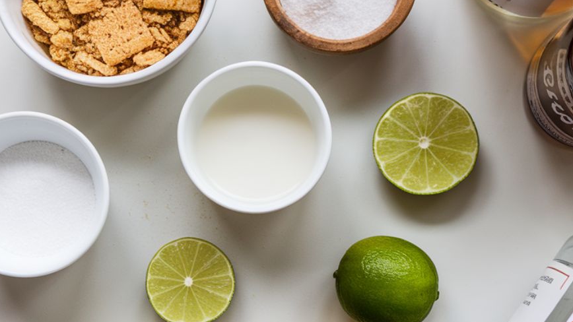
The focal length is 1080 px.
Estimate the distance from the camera to the whole green lime at pixel <387, 282>. Tell me briefly.
Answer: Maybe 0.588 metres.
